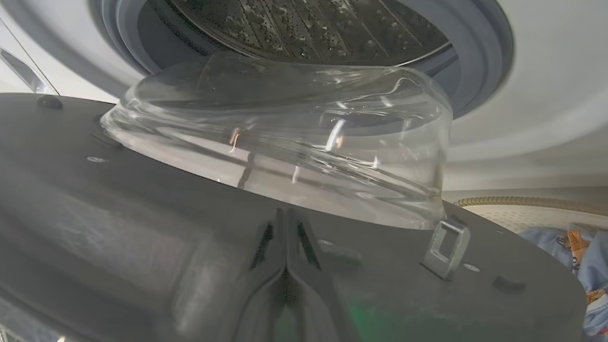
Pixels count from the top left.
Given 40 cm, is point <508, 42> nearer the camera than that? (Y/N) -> Y.
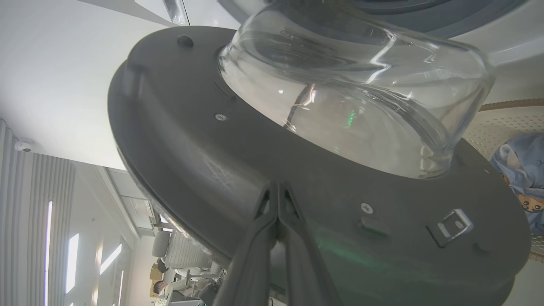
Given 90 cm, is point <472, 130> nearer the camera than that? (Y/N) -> Y.
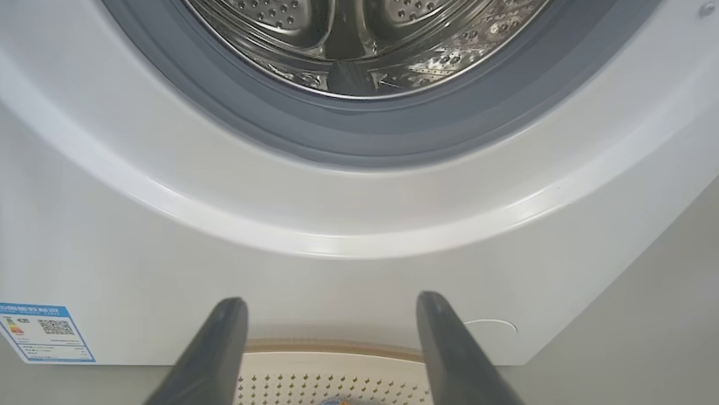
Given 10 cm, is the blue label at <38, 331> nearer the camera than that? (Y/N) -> N.
